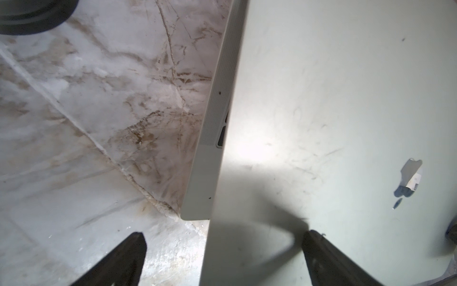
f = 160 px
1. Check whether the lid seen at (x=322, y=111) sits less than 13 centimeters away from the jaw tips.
Yep.
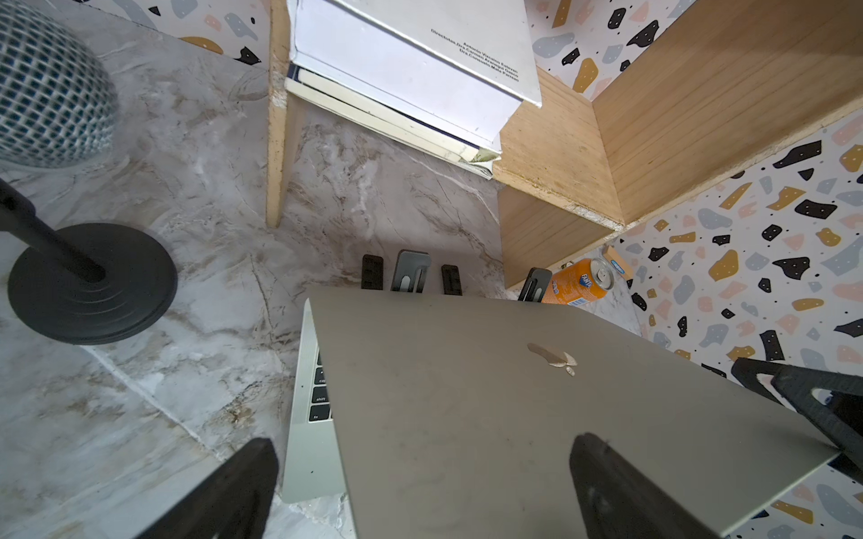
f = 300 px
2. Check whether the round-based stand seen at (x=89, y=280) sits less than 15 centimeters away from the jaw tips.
Nope.
